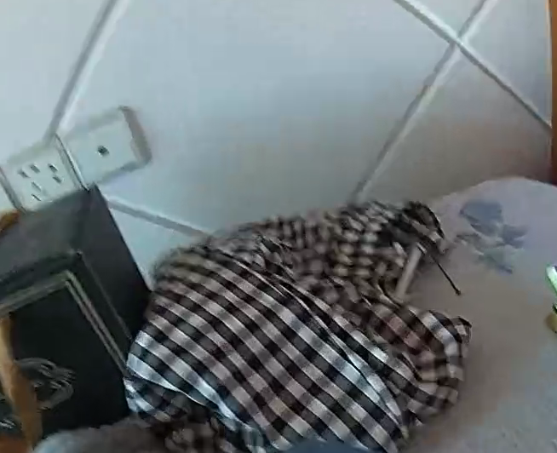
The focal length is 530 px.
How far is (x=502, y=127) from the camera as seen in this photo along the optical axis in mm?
790

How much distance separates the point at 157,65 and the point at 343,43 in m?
0.237

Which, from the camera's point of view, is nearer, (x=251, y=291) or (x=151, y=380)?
(x=151, y=380)

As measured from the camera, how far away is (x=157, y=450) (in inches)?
13.57

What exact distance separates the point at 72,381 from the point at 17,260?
0.340 feet

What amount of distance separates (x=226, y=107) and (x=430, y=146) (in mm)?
313

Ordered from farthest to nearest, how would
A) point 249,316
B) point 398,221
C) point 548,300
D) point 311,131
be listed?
point 311,131 > point 398,221 > point 548,300 > point 249,316

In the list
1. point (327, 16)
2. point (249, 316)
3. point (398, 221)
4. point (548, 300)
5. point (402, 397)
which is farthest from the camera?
point (327, 16)

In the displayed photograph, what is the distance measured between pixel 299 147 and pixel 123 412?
447 mm

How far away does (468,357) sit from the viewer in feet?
1.297

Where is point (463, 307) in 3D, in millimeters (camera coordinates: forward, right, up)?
(443, 165, -67)

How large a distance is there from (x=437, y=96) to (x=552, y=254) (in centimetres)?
34.0

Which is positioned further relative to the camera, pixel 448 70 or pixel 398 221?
pixel 448 70

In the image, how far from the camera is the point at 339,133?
2.383 ft

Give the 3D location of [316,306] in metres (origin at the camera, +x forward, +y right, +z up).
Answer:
(0.385, 0.028, -0.059)

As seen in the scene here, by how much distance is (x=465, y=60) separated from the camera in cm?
71.9

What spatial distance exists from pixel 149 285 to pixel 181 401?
0.441 ft

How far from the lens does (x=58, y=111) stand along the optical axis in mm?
602

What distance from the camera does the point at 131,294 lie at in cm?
40.1

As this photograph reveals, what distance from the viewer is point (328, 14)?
0.644 m

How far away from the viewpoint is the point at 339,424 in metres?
0.320

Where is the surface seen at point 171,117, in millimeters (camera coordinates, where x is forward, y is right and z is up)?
(649, -133, 143)

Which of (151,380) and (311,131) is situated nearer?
(151,380)
